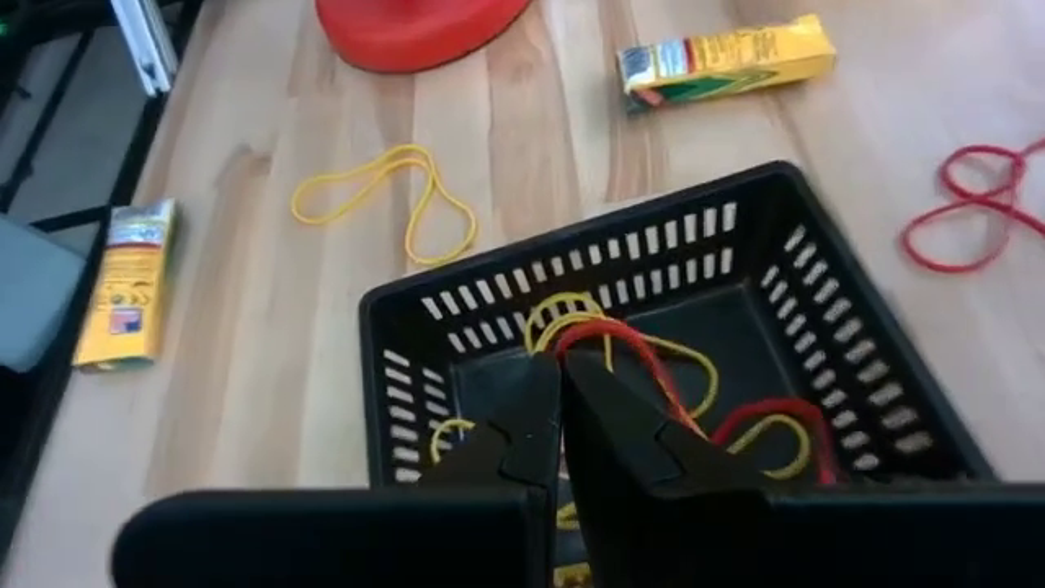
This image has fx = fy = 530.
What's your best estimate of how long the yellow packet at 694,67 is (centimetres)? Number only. 9.3
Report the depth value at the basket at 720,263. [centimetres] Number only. 20.4
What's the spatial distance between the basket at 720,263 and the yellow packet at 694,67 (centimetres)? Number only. 10.3
